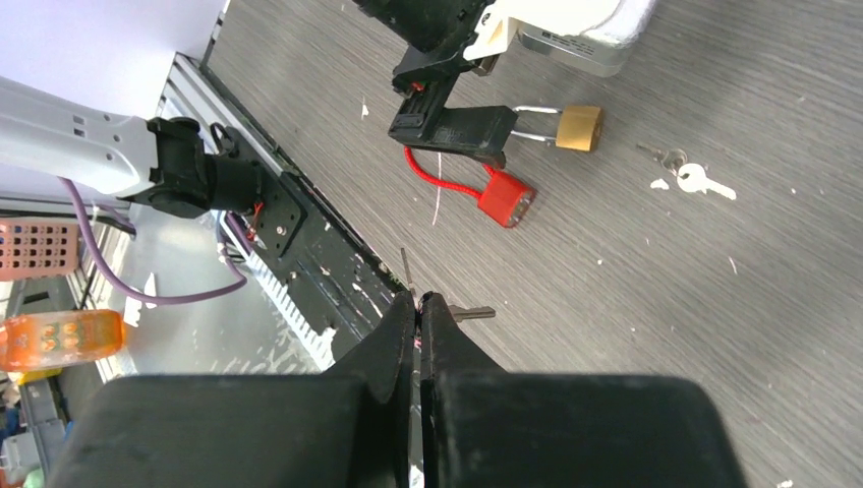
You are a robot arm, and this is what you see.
Prompt: Could you estimate the x, y, z coordinates of the key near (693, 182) relative to the camera? I'd like them in cm, and the axes are x forward, y left, z up.
Response: (27.0, -16.6, 4.2)

Prompt: how far is the padlock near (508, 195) from the camera along each axis (x forward, y left, z up)? give three numbers in cm.
Response: (32.3, -6.0, 3.9)

